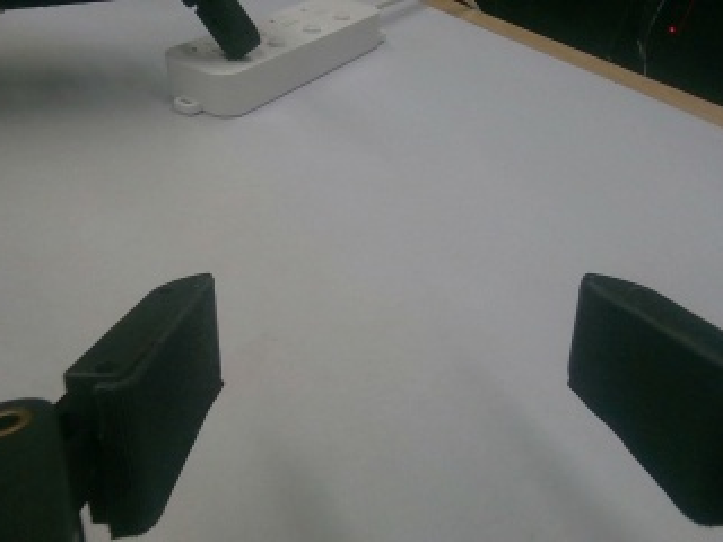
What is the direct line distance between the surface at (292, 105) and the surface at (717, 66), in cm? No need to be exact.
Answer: 177 cm
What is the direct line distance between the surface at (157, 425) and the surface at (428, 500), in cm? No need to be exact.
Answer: 11 cm
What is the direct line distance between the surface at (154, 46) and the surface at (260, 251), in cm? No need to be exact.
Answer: 29 cm
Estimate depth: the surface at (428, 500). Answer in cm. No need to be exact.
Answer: 16 cm
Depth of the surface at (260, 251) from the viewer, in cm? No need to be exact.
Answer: 24 cm
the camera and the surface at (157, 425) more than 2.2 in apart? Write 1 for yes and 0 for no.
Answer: 1
